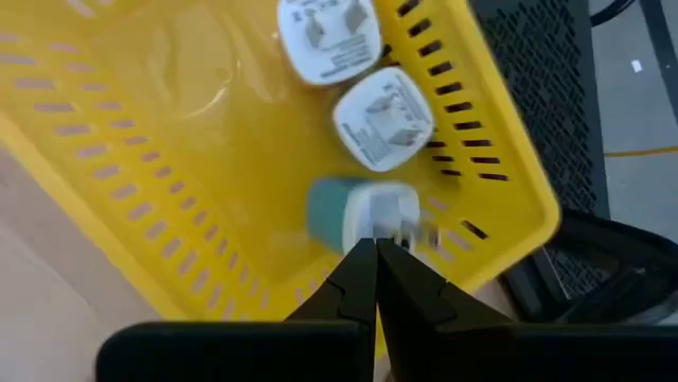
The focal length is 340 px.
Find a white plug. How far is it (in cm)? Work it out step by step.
Position in the image: (331, 35)
Edge pixels: (283, 42), (380, 42)
Size in the image = 380 − 283 = 97 px
Physical size ≈ 3.0 cm
Depth = focal length × physical size ÷ size in the image = 340 × 3.0 ÷ 97 = 10.5 cm
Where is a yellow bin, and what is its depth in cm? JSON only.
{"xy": [165, 126], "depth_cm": 13.5}
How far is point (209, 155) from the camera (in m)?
0.140
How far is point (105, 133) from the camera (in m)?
0.109
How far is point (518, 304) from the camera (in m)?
0.175
